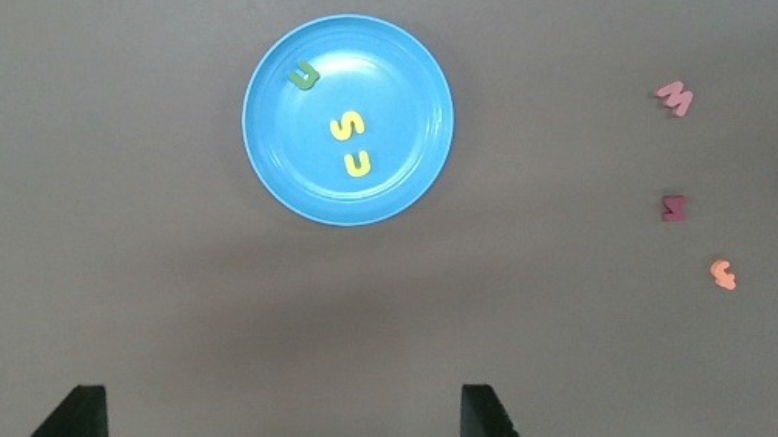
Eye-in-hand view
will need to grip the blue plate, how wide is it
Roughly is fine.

roughly 20 centimetres

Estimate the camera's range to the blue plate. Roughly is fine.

roughly 58 centimetres

